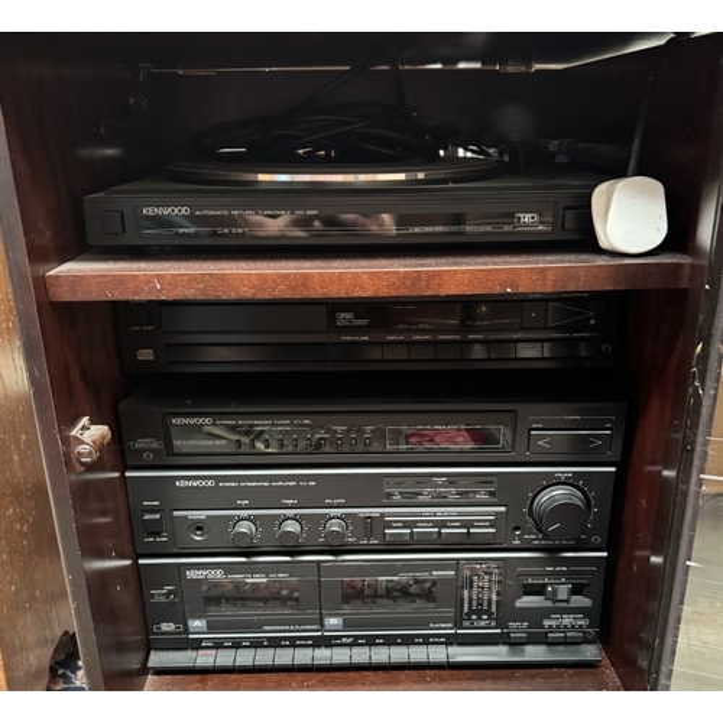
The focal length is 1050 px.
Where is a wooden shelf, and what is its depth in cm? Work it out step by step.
Location: (353, 274)
Edge pixels: (45, 278), (687, 269)
Apparent span = √((687 - 45)² + (278 - 269)²) = 642 px
True span ≈ 49.8 cm
Distance from the camera = focal length · true span / apparent span = 1050 · 49.8 / 642 = 81.4 cm
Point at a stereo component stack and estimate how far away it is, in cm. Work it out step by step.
Location: (372, 518)
Edge pixels: (133, 522), (606, 518)
Apparent span = √((606 - 133)² + (522 - 518)²) = 473 px
True span ≈ 43.8 cm
Distance from the camera = focal length · true span / apparent span = 1050 · 43.8 / 473 = 97.2 cm
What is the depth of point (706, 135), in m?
0.796
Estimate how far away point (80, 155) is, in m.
0.884
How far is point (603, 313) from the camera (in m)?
0.939
